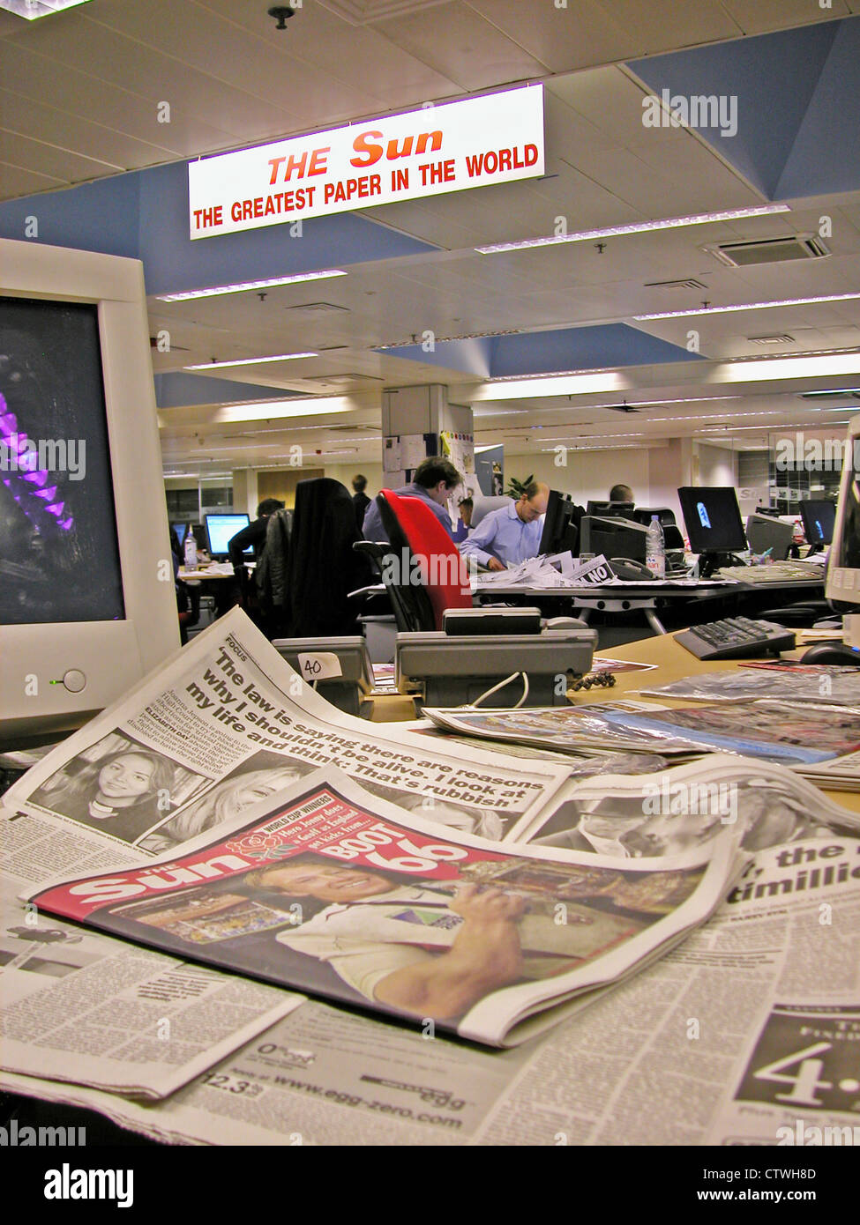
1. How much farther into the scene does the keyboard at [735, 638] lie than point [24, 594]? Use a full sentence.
Depth-wise, the keyboard at [735, 638] exceeds point [24, 594] by 0.85 meters.
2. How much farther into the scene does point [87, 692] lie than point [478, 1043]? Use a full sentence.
Depth-wise, point [87, 692] exceeds point [478, 1043] by 0.42 meters.
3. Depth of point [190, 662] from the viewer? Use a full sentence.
The estimated depth of point [190, 662] from the camera is 2.45 meters.
